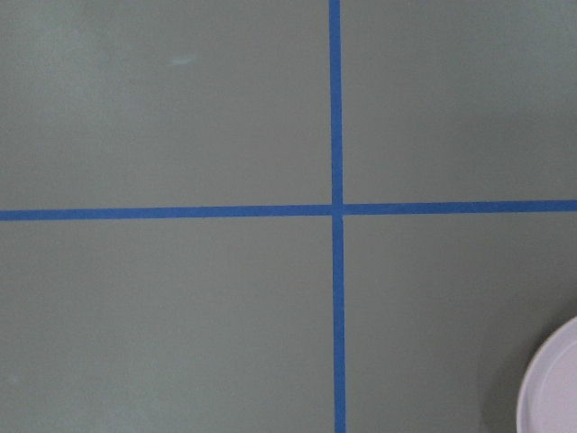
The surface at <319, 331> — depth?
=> 0.384 m
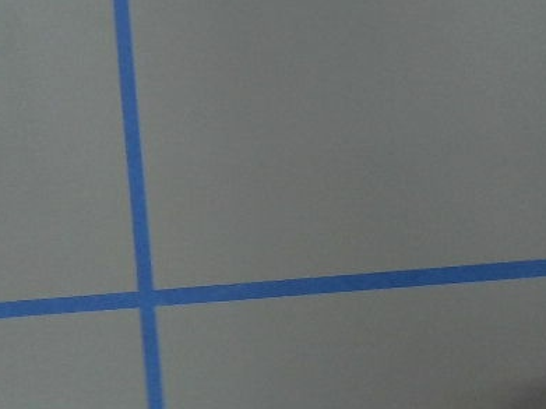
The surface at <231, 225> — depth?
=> 0.389 m
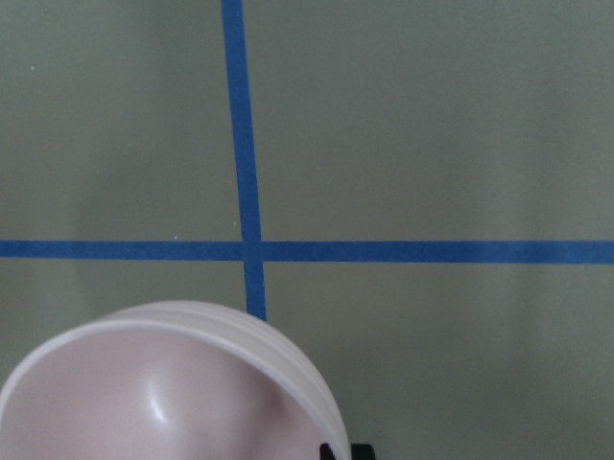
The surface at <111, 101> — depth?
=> 0.217 m
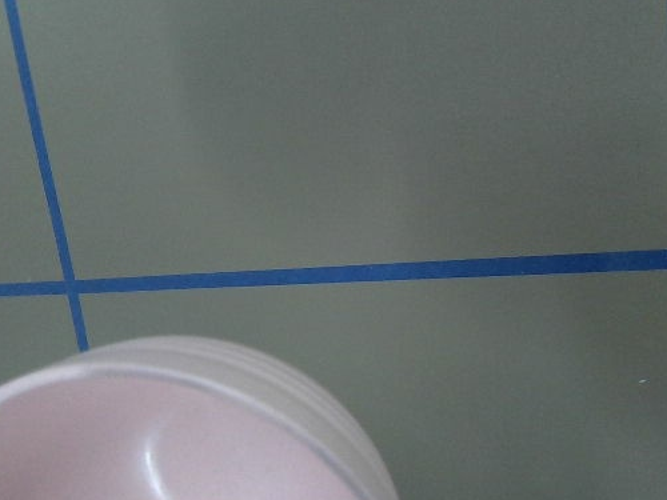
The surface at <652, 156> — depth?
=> 0.287 m
